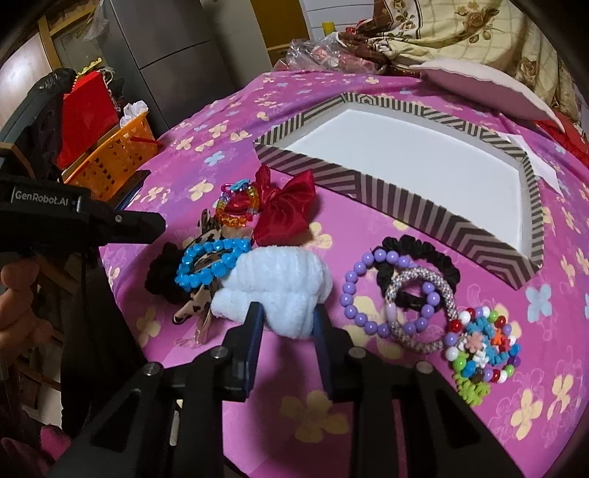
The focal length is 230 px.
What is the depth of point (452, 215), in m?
0.129
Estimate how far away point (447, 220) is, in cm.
13.6
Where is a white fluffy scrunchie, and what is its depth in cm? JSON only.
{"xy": [287, 279], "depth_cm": 12.5}
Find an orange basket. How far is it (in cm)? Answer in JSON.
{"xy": [117, 158], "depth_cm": 38.8}
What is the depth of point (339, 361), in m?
0.077
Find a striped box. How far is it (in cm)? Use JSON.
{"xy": [338, 179], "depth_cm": 20.0}
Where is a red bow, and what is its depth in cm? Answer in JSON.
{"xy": [285, 208], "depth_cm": 19.5}
